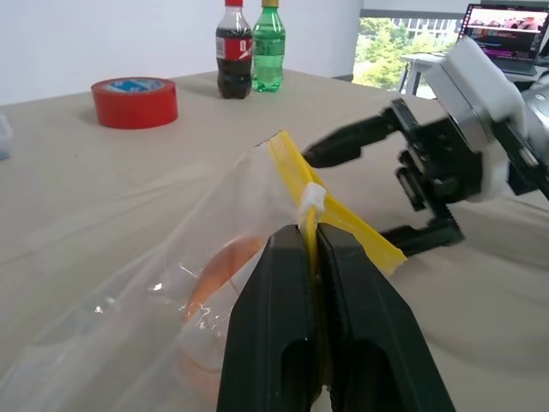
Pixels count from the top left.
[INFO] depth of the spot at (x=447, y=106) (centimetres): 16.5
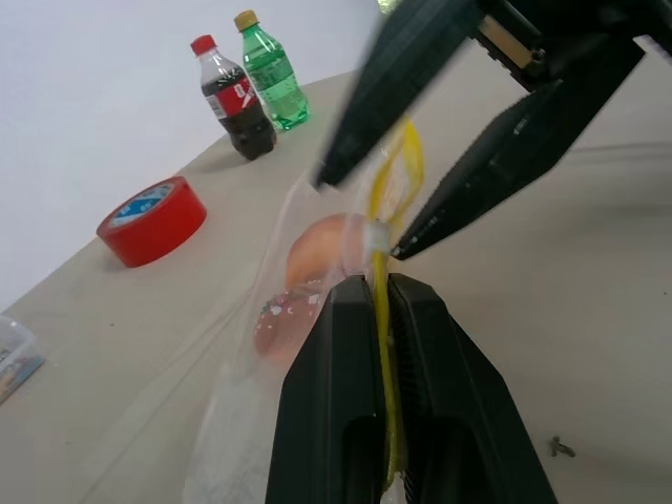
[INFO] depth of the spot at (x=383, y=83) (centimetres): 8.4
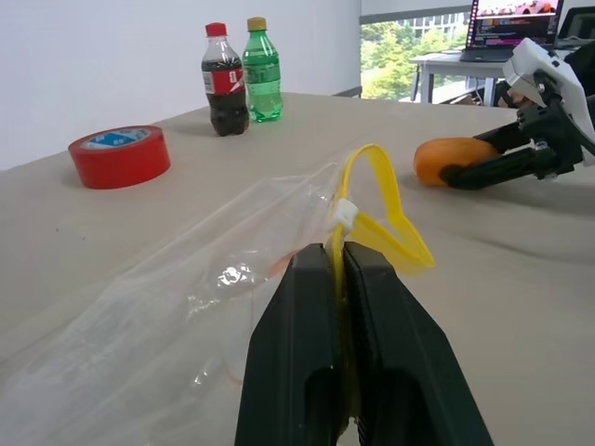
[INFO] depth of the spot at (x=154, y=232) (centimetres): 32.3
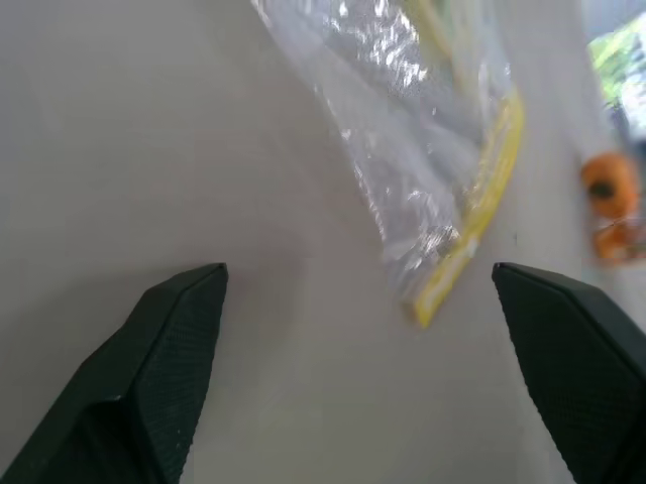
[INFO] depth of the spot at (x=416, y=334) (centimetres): 14.4
